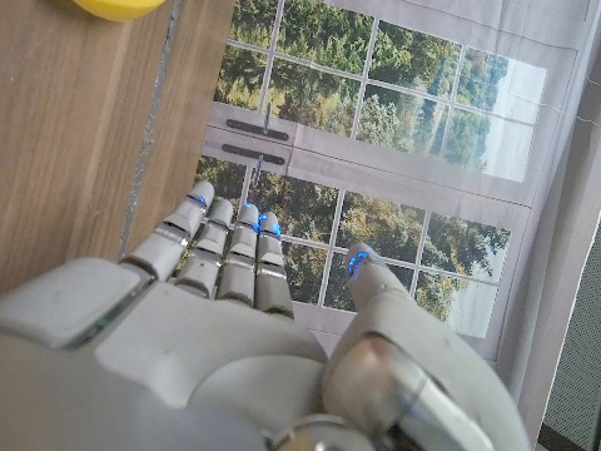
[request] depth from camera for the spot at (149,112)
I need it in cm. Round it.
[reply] Approx. 27 centimetres
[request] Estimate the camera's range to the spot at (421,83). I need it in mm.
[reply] Approx. 626 millimetres
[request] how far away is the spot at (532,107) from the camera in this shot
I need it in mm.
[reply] Approx. 668 millimetres
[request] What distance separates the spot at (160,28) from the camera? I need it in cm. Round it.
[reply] Approx. 26 centimetres
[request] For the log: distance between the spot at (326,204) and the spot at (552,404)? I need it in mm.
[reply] Approx. 1377 millimetres
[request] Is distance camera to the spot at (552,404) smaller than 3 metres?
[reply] Yes
